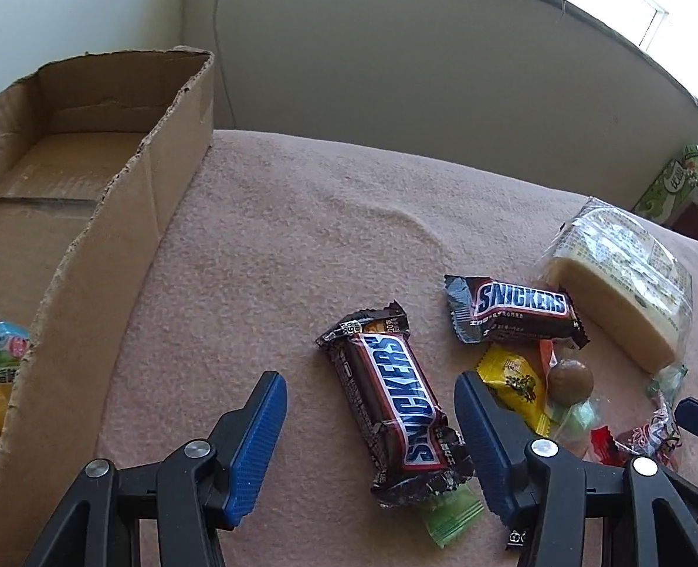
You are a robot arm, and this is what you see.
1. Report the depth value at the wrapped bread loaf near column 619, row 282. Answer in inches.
From where the picture was taken, the wrapped bread loaf near column 619, row 282 is about 6.3 in away.
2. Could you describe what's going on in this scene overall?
Dark gripper fingers reach in from the bottom of the view over a soft, pinkish-beige surface. Assorted wrapped sweets and a clear-wrapped pale block lie on the right, while an open cardboard box stands on the left. Behind them is a plain greyish surface, with a bright window at the top right.
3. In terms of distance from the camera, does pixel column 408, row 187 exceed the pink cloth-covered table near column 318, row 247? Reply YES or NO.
YES.
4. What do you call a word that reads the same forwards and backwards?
A palindrome
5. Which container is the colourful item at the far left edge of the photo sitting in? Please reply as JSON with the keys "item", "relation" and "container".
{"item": "colourful wrapped item", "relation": "in", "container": "open cardboard box"}
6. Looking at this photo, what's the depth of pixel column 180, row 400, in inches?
The camera's distance to pixel column 180, row 400 comes out to 4.7 in.
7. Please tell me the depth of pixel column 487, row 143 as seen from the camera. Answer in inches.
Seen from the camera, pixel column 487, row 143 lies at a depth of 25.6 in.
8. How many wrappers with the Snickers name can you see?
Two
